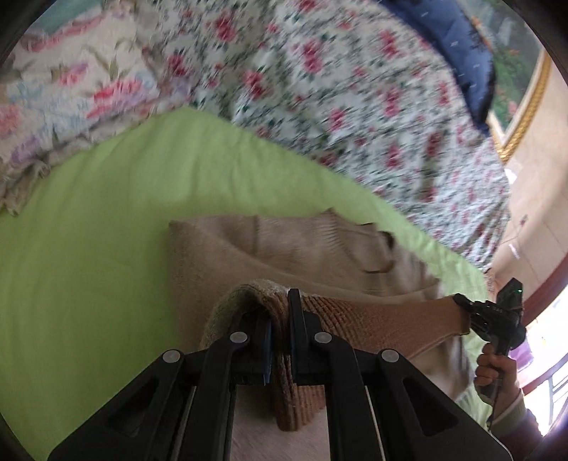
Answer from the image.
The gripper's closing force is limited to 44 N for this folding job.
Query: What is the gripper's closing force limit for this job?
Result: 44 N
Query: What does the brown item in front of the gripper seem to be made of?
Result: Soft fabric
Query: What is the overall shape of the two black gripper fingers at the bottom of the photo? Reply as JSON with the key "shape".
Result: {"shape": "long and narrow"}
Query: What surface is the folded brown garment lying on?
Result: It is lying on a light green sheet that looks like bedding.
Query: Of the surface at (196, 410) and the surface at (435, 86), which has the smaller depth?
Result: the surface at (196, 410)
Query: Checking: how far is the surface at (139, 287) from my camera right now in m?
Result: 0.139 meters
Query: What's the depth to the spot near (337, 89) in m?
Result: 0.267 meters
Query: In this photo, does the surface at (409, 152) lie less than 0.7 meters from the point the shot was taken from? Write 1 for yes and 0 for no.
Result: 1
